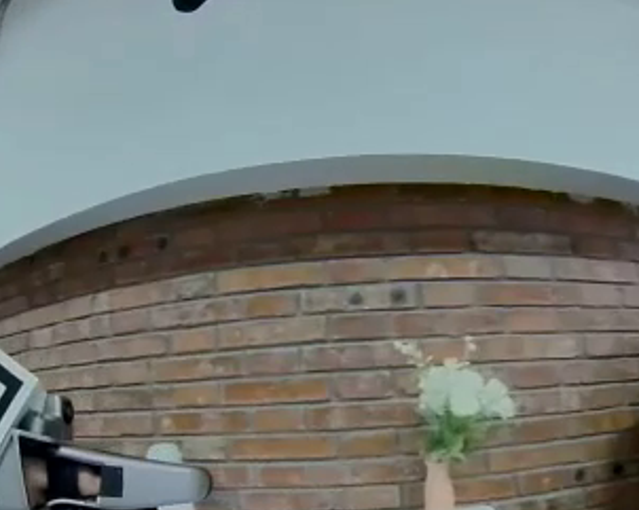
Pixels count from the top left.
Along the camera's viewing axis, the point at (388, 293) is 64 centimeters out.
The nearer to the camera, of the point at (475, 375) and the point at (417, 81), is the point at (475, 375).
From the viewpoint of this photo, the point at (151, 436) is 66 centimeters away.
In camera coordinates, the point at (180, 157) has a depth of 67 centimeters.
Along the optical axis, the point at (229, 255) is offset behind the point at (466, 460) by 26 centimeters.
